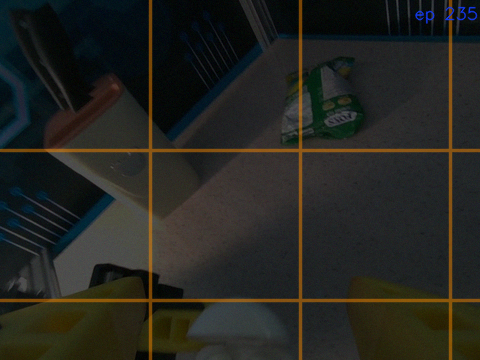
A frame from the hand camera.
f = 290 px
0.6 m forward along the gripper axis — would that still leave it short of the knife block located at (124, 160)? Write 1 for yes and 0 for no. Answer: 0
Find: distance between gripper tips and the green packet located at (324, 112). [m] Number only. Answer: 0.391
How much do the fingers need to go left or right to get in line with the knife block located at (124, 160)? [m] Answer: 0.169 to the left
